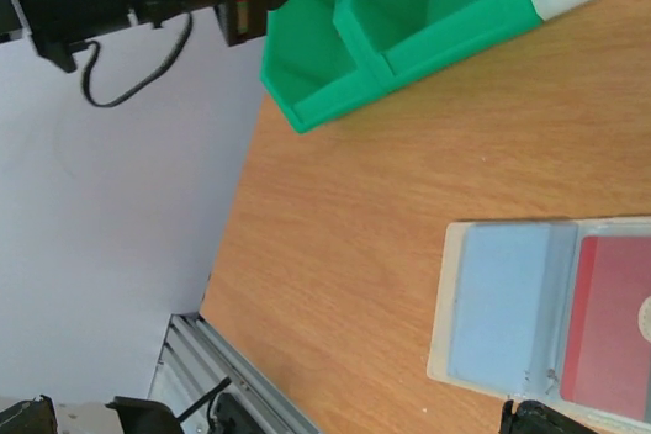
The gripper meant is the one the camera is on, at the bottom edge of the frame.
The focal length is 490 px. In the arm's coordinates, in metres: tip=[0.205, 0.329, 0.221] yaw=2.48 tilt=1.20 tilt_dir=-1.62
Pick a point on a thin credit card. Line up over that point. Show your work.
Thin credit card: pixel (617, 372)
Where the gripper would land: right of the picture
Offset right in the picture: about -0.019 m
Offset up in the picture: about 0.034 m
Picture right, in the arm's axes = (cos(yaw), sin(yaw)) = (cos(2.48), sin(2.48)) = (-0.789, 0.614)
Picture up, in the arm's axes = (-sin(yaw), cos(yaw)) = (-0.614, -0.789)
Move = offset right * picture right + offset up * picture up = -0.019 * (-0.789, 0.614) + 0.034 * (-0.614, -0.789) = (-0.006, -0.038) m
Target = tip + move = (0.205, 0.329) + (-0.006, -0.038) = (0.199, 0.291) m
Length of the move = sqrt((-0.006)^2 + (-0.038)^2) = 0.038 m
Lined up before the move (within 0.02 m)? 0.038 >= 0.02, so no
